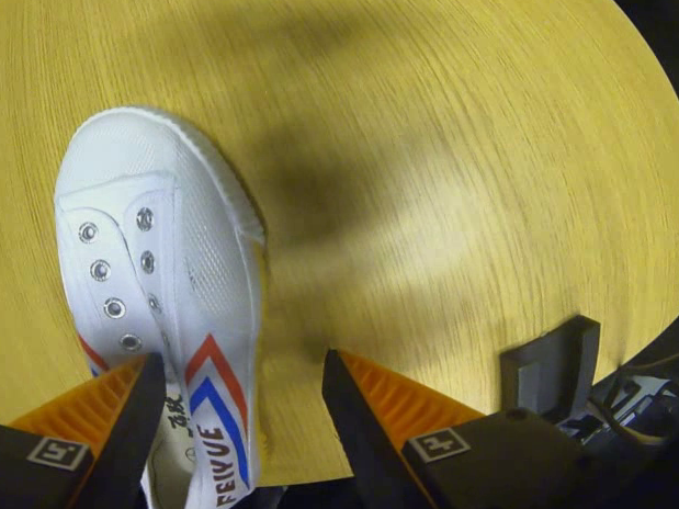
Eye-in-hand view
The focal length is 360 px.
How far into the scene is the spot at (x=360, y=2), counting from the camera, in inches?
About 5.1 in
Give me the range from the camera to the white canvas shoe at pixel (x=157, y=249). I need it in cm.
About 12.1 cm
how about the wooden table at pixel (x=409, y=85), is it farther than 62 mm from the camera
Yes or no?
Yes
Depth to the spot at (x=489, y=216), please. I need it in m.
About 0.150 m
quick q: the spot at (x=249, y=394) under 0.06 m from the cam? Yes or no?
No
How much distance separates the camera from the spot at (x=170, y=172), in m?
About 0.118 m
